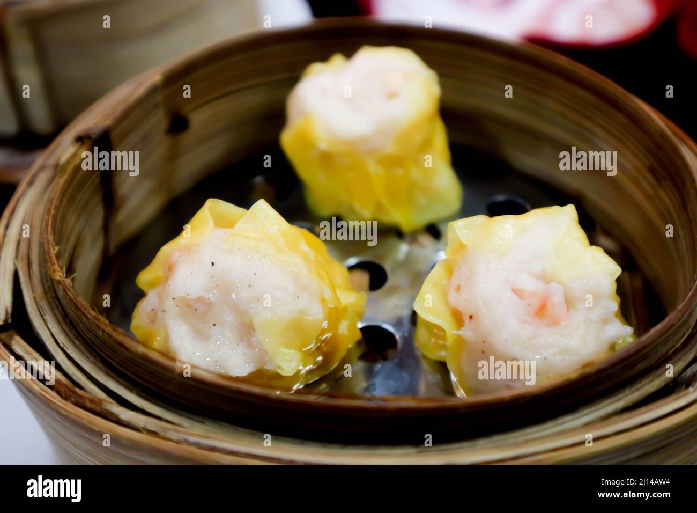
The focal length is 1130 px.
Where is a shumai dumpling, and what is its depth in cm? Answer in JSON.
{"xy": [248, 297], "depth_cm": 21.2}
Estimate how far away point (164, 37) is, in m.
0.31
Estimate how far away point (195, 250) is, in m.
0.22
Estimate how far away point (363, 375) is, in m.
0.23
